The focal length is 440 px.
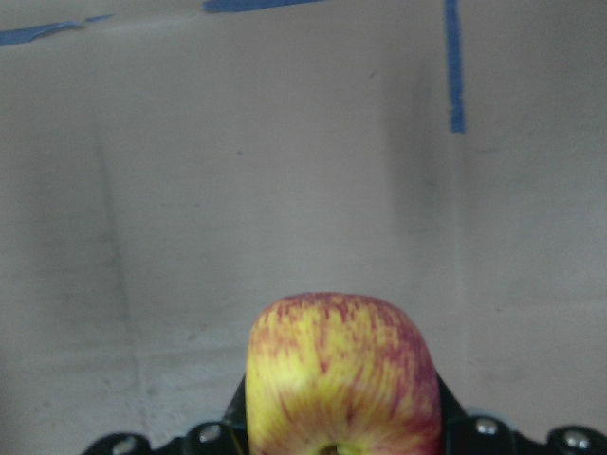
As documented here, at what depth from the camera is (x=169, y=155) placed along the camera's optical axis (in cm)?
30.7

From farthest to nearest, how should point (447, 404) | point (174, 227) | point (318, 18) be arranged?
point (174, 227)
point (318, 18)
point (447, 404)

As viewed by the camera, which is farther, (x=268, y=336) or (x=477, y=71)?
(x=477, y=71)

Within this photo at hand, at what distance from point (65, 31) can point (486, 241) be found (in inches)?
12.72

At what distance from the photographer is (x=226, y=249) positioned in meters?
0.316

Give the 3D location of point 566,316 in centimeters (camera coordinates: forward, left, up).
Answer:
(31.7, -18.9, -6.3)

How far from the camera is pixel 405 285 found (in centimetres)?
31.7

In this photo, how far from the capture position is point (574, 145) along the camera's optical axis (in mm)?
300

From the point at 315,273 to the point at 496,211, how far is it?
134 mm

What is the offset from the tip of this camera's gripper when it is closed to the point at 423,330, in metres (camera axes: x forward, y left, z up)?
(0.161, -0.074, -0.016)

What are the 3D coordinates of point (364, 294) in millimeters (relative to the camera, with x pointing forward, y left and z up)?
(318, -43, -47)

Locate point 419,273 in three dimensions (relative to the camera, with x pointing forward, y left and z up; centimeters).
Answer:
(31.5, -8.2, -3.2)

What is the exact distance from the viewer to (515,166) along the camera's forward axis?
0.303 m

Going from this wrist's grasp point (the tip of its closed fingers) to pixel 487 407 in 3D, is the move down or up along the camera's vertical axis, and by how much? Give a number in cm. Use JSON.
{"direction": "down", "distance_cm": 7.6}

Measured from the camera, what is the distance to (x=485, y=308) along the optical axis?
0.318 meters

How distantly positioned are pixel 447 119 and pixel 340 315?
0.219 meters

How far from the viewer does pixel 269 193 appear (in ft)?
1.016

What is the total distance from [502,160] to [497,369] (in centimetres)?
15.2

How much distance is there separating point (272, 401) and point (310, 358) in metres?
0.015

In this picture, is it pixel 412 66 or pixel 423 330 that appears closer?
pixel 412 66

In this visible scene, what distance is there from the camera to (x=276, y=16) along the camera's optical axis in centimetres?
29.3

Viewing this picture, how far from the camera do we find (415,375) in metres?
0.118

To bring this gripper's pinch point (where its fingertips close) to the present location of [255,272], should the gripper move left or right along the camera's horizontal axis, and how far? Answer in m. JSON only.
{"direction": "left", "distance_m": 0.048}

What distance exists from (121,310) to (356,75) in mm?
237

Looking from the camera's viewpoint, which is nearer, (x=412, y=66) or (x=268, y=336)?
(x=268, y=336)

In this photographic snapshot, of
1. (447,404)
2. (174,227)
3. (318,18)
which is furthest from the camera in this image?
(174,227)

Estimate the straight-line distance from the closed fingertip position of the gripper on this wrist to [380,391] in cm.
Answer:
5.1
